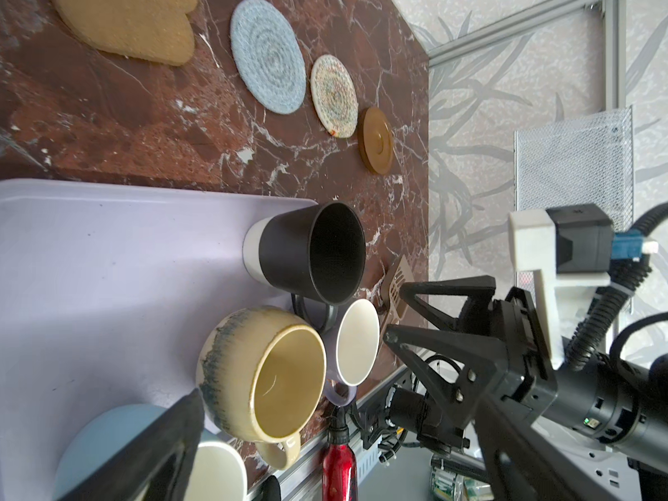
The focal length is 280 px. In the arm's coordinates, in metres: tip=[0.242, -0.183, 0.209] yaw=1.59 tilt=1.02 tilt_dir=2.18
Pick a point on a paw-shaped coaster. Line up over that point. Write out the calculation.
Paw-shaped coaster: pixel (137, 28)
Spot straight below the gripper: (121, 328)
Offset right in the image ≈ 0.003 m
Offset up in the image ≈ 0.211 m
Image right, in the arm's axes = (cos(yaw), sin(yaw)) = (cos(1.59), sin(1.59)) = (-0.019, 1.000)
Image up, in the arm's axes = (-sin(yaw), cos(yaw)) = (-1.000, -0.019)
Move = offset right * image right + offset up * image up = 0.003 * (-0.019, 1.000) + 0.211 * (-1.000, -0.019) = (-0.211, -0.001) m
Target = tip + move = (0.242, -0.183) + (-0.211, -0.001) = (0.031, -0.184) m
Length of the move = sqrt((-0.211)^2 + (-0.001)^2) = 0.211 m
Lined up already (within 0.02 m)? 0.211 >= 0.02, so no
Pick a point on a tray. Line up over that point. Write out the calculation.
Tray: pixel (95, 277)
Spot straight below the gripper: (121, 328)
Offset right in the image ≈ -0.016 m
Offset up in the image ≈ 0.036 m
Image right, in the arm's axes = (cos(yaw), sin(yaw)) = (cos(1.59), sin(1.59)) = (-0.019, 1.000)
Image up, in the arm's axes = (-sin(yaw), cos(yaw)) = (-1.000, -0.019)
Move = offset right * image right + offset up * image up = -0.016 * (-0.019, 1.000) + 0.036 * (-1.000, -0.019) = (-0.036, -0.017) m
Target = tip + move = (0.242, -0.183) + (-0.036, -0.017) = (0.206, -0.200) m
Length of the move = sqrt((-0.036)^2 + (-0.017)^2) = 0.040 m
Lined up already (within 0.02 m)? 0.040 >= 0.02, so no
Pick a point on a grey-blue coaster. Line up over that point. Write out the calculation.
Grey-blue coaster: pixel (268, 58)
Spot straight below the gripper: (121, 328)
Offset right in the image ≈ 0.126 m
Offset up in the image ≈ 0.256 m
Image right, in the arm's axes = (cos(yaw), sin(yaw)) = (cos(1.59), sin(1.59)) = (-0.019, 1.000)
Image up, in the arm's axes = (-sin(yaw), cos(yaw)) = (-1.000, -0.019)
Move = offset right * image right + offset up * image up = 0.126 * (-0.019, 1.000) + 0.256 * (-1.000, -0.019) = (-0.258, 0.121) m
Target = tip + move = (0.242, -0.183) + (-0.258, 0.121) = (-0.016, -0.062) m
Length of the move = sqrt((-0.258)^2 + 0.121^2) = 0.285 m
Lined up already (within 0.02 m)? 0.285 >= 0.02, so no
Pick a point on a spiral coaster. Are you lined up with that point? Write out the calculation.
Spiral coaster: pixel (332, 89)
Spot straight below the gripper: (121, 328)
Offset right in the image ≈ 0.241 m
Offset up in the image ≈ 0.275 m
Image right, in the arm's axes = (cos(yaw), sin(yaw)) = (cos(1.59), sin(1.59)) = (-0.019, 1.000)
Image up, in the arm's axes = (-sin(yaw), cos(yaw)) = (-1.000, -0.019)
Move = offset right * image right + offset up * image up = 0.241 * (-0.019, 1.000) + 0.275 * (-1.000, -0.019) = (-0.280, 0.236) m
Target = tip + move = (0.242, -0.183) + (-0.280, 0.236) = (-0.038, 0.053) m
Length of the move = sqrt((-0.280)^2 + 0.236^2) = 0.366 m
Lined up (within 0.02 m)? 0.366 >= 0.02, so no
